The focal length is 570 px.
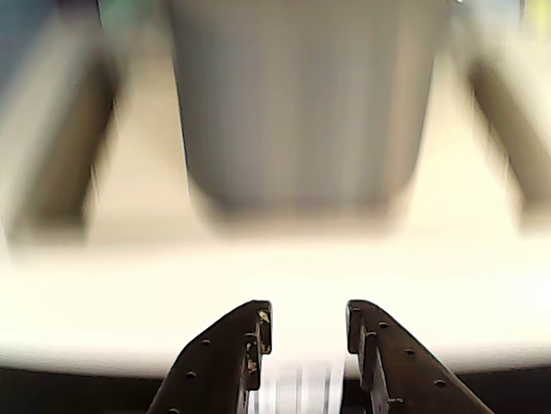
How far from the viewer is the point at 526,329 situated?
19.3cm

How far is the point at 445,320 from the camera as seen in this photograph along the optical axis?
0.639 ft

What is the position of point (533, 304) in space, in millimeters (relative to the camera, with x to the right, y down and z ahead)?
(87, 37, 201)

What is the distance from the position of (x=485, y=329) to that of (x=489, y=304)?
12 mm

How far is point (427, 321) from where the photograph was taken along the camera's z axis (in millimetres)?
194

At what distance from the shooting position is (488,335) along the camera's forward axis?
0.190m

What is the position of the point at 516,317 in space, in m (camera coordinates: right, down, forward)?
(0.079, 0.040, 0.196)

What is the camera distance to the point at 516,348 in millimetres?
186

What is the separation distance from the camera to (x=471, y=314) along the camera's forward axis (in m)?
0.197

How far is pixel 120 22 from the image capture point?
1.096 ft

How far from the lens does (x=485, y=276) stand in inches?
8.36

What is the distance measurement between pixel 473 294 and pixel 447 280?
11 mm

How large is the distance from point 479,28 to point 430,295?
0.203 metres

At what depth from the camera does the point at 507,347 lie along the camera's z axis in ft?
0.611

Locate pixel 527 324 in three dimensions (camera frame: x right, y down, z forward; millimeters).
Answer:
(82, 43, 194)
